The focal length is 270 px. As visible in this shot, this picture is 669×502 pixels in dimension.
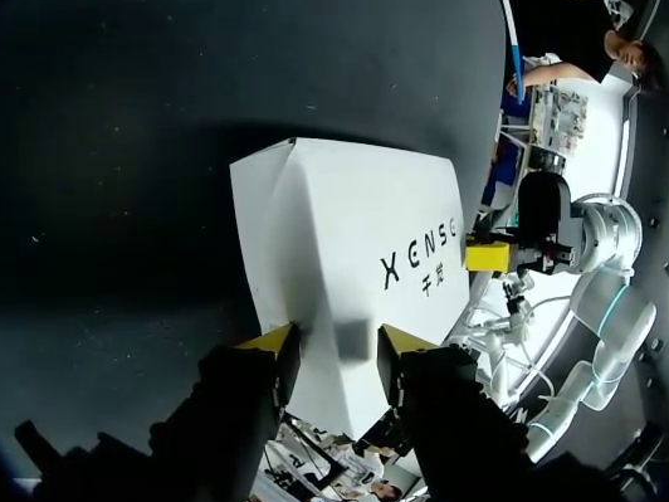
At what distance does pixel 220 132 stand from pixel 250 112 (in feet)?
0.058

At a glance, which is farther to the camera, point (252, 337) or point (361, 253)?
point (252, 337)

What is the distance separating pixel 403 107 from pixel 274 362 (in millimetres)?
206

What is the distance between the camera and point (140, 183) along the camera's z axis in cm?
8.3

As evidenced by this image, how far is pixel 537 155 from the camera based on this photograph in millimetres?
3044

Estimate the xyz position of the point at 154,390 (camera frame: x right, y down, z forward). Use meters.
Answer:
(-0.109, 0.087, 0.117)

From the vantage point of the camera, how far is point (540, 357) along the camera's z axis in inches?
139.94

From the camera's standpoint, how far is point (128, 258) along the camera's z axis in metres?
0.090

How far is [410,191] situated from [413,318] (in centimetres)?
7.9

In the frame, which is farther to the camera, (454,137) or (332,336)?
(454,137)

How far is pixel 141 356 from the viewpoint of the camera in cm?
10.6

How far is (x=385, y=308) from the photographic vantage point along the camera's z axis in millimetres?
134

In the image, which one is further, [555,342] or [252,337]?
[555,342]

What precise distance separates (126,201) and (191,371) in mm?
109

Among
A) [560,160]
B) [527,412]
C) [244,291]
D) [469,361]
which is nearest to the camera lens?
[469,361]

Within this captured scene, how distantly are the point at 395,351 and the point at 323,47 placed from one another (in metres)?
0.154

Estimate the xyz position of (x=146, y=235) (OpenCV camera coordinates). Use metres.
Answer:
(-0.081, -0.005, 0.093)

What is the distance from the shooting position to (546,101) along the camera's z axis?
269.7 centimetres

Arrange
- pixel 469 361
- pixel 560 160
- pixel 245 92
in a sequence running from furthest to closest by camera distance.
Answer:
1. pixel 560 160
2. pixel 245 92
3. pixel 469 361

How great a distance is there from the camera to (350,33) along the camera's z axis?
122 mm

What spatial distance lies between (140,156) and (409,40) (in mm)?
212

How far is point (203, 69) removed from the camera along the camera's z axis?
0.264 ft

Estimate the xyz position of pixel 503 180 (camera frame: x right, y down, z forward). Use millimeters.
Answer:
(2725, -1088, 3543)
